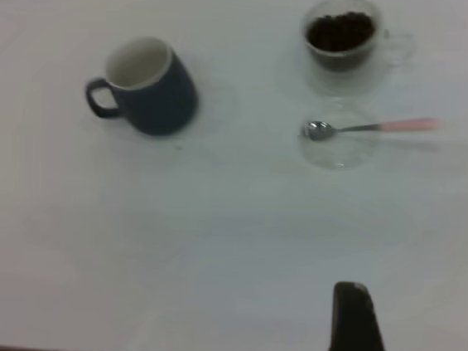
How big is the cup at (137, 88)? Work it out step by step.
Real size ≈ 11.0 cm
Edges: (113, 53), (170, 134)
Apparent size = √((170 - 113)² + (134 - 53)²) = 99 px
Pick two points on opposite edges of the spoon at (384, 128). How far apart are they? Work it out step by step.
Real size ≈ 14.5 cm
Edges: (302, 131), (436, 127)
Apparent size = √((436 - 302)² + (131 - 127)²) = 134 px
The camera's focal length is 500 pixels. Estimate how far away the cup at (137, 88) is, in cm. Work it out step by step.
Depth = focal length × real size / apparent size = 500 × 11.0 / 99 = 55.6 cm
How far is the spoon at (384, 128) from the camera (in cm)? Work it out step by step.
Depth = focal length × real size / apparent size = 500 × 14.5 / 134 = 54.1 cm
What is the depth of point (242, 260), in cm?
51.7
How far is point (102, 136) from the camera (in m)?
0.631
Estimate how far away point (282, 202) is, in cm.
54.0
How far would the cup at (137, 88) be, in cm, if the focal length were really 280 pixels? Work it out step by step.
Depth = focal length × real size / apparent size = 280 × 11.0 / 99 = 31.1 cm
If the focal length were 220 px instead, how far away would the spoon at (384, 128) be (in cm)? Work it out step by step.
Depth = focal length × real size / apparent size = 220 × 14.5 / 134 = 23.8 cm
